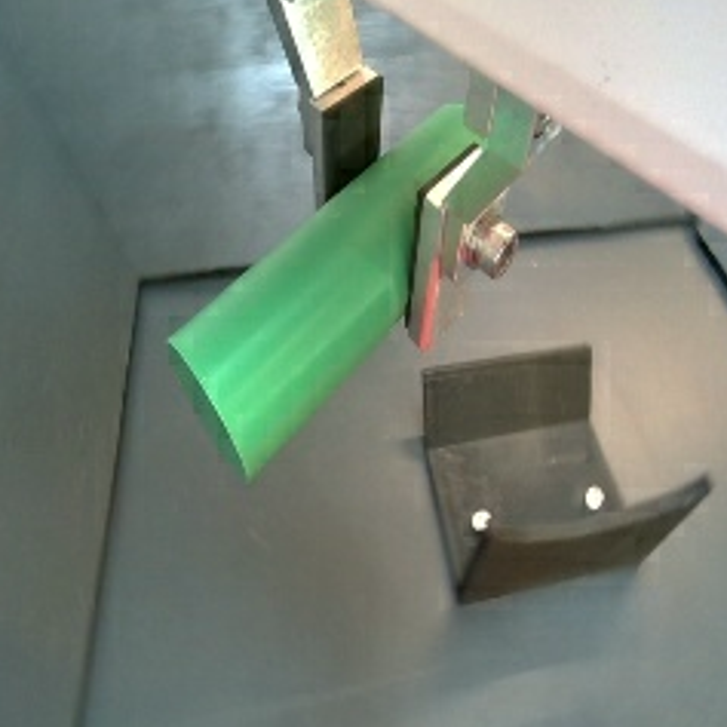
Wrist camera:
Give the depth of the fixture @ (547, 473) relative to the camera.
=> 31.8 cm
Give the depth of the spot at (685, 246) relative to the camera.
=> 44.3 cm
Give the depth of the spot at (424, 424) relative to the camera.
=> 32.3 cm
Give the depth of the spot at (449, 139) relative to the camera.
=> 15.0 cm
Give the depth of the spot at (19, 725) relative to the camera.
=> 22.0 cm
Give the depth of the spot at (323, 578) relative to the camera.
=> 28.7 cm
